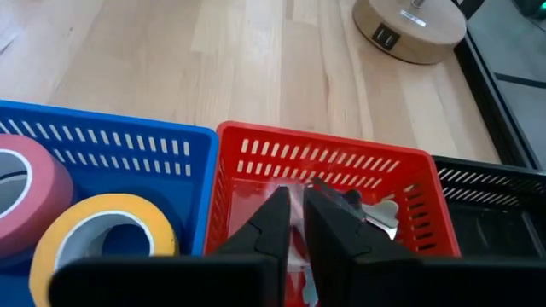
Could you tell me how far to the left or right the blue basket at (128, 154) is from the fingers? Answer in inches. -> left: 4.1 inches
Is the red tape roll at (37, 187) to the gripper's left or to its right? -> left
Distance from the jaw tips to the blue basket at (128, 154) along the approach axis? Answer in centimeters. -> 7.3 centimeters
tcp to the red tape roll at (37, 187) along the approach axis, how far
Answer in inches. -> 1.1 inches
